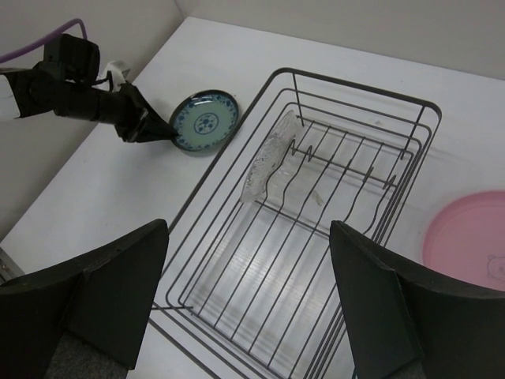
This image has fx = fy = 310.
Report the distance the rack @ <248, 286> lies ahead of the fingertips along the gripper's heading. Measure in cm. 10.4 cm forward.
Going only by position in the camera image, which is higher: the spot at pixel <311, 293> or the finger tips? The finger tips are higher in the camera image.
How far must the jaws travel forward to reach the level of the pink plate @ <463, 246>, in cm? About 12.1 cm along the axis.
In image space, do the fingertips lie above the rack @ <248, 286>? Yes.
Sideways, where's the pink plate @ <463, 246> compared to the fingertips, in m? Just about 0.274 m right.
